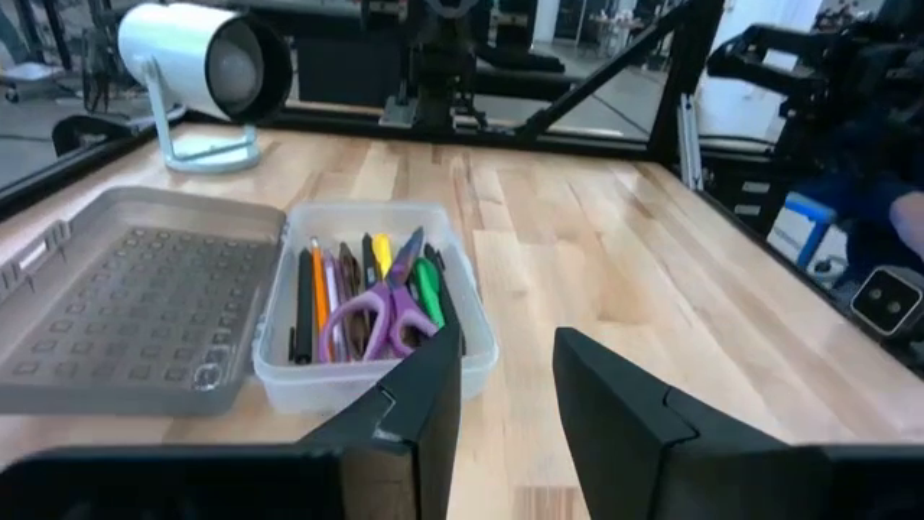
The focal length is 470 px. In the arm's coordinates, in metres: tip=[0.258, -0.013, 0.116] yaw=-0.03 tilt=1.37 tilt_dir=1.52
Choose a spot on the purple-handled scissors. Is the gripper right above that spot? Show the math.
Purple-handled scissors: pixel (378, 309)
Where the gripper would land: below the picture
Offset right in the picture: about -0.057 m
Offset up in the picture: about 0.162 m
Picture right, in the arm's axes = (cos(yaw), sin(yaw)) = (cos(-0.03), sin(-0.03)) = (1.000, -0.030)
Picture up, in the arm's axes = (-sin(yaw), cos(yaw)) = (0.030, 1.000)
Move = offset right * picture right + offset up * picture up = -0.057 * (1.000, -0.030) + 0.162 * (0.030, 1.000) = (-0.052, 0.164) m
Target = tip + move = (0.258, -0.013) + (-0.052, 0.164) = (0.206, 0.151) m
Length of the move = sqrt((-0.052)^2 + 0.164^2) = 0.172 m
Lined up (within 0.02 m)? 0.172 >= 0.02, so no
